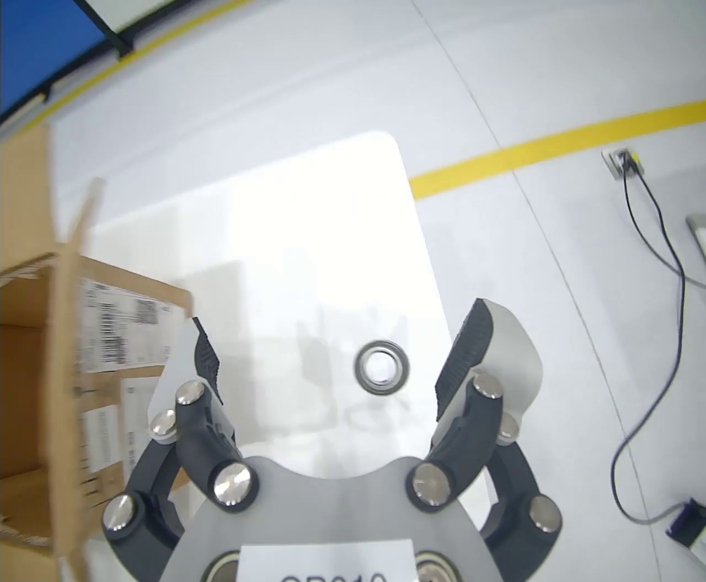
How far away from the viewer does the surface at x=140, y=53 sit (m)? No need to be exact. 1.61m.
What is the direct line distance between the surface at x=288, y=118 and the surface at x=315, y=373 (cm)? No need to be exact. 134cm.
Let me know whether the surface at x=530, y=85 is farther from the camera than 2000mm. No.
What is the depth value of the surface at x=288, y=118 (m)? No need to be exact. 1.25m.
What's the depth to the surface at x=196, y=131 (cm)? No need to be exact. 134cm.
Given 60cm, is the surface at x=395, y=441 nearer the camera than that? Yes.
